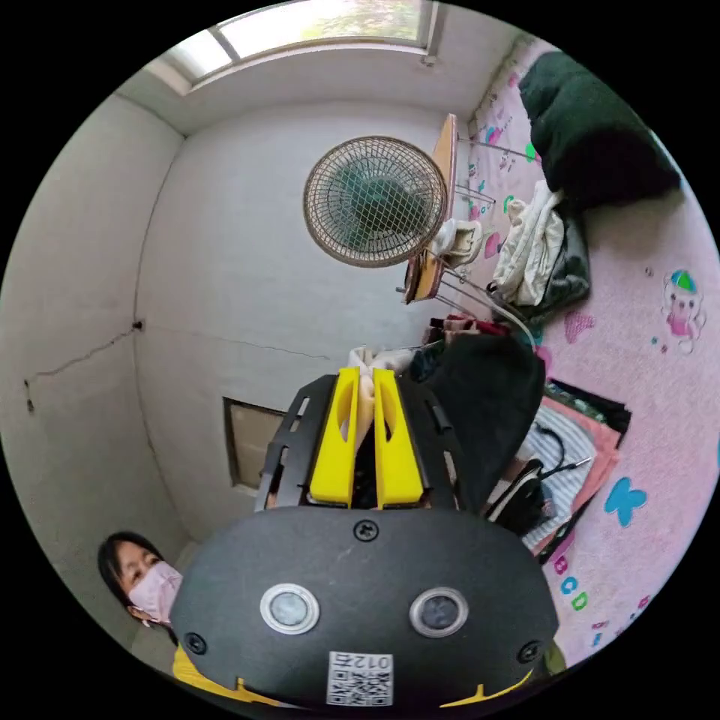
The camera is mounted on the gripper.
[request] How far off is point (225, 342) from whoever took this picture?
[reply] 113.3 centimeters
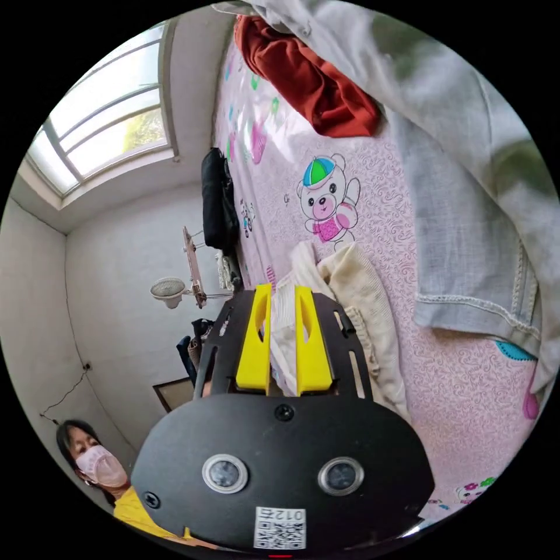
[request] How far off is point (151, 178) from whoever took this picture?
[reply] 137.4 centimeters
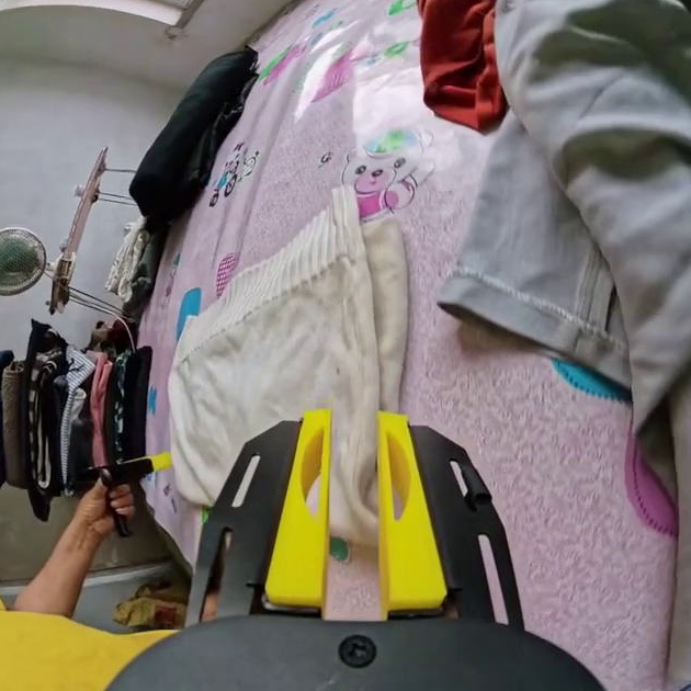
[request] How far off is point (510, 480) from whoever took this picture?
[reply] 15.7 centimeters
